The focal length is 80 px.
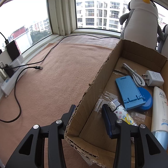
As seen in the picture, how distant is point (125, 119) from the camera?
97 mm

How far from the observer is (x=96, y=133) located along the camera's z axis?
4.00 inches

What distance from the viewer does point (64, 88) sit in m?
0.165

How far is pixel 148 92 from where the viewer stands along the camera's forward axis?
12.0 centimetres

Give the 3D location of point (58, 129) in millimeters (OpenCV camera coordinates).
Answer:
(-26, 44, 66)

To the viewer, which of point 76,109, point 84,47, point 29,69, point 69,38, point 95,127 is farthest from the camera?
point 69,38

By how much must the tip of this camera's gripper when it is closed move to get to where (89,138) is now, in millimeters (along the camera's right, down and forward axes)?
(-3, 43, -31)

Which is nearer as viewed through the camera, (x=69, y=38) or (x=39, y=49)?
(x=39, y=49)

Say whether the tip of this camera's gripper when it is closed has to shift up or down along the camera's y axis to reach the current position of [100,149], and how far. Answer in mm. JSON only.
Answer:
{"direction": "down", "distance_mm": 55}

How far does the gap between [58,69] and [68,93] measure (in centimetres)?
8.3

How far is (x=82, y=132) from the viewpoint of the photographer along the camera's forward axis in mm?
104

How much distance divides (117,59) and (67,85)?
0.473ft

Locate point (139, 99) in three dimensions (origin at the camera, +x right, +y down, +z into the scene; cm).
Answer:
(9.4, 2.6, 11.0)

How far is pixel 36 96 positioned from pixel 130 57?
0.278m

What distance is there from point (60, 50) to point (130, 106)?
0.944 ft

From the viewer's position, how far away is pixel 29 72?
0.216 metres

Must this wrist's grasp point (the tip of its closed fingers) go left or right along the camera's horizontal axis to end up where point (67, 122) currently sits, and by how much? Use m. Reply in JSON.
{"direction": "left", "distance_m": 0.027}

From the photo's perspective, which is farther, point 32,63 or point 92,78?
point 32,63

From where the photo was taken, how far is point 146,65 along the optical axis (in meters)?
0.185

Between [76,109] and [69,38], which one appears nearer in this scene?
[76,109]

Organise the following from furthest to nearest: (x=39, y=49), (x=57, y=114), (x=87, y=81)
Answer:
1. (x=39, y=49)
2. (x=87, y=81)
3. (x=57, y=114)

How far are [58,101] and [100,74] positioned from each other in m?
0.095

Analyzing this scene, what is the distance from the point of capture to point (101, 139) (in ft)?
0.312

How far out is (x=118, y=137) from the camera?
6.1 centimetres

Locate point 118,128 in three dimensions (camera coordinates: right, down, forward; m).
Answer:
(0.034, 0.045, 0.066)

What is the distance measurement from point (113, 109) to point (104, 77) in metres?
0.054

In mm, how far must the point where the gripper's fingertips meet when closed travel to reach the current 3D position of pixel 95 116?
20
